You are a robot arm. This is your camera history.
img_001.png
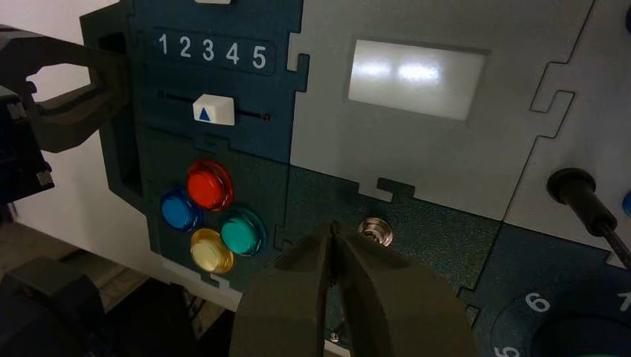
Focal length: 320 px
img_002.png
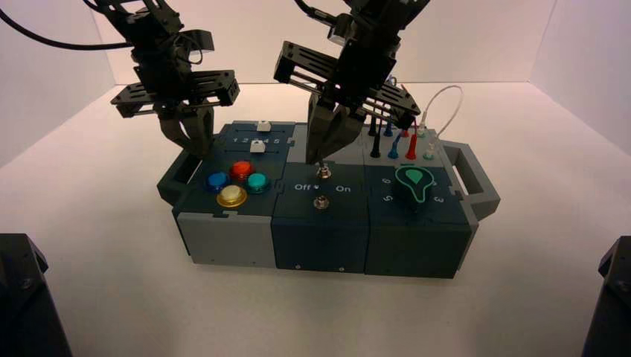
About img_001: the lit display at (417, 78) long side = 2.0 in
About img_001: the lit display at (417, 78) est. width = 1.0 in
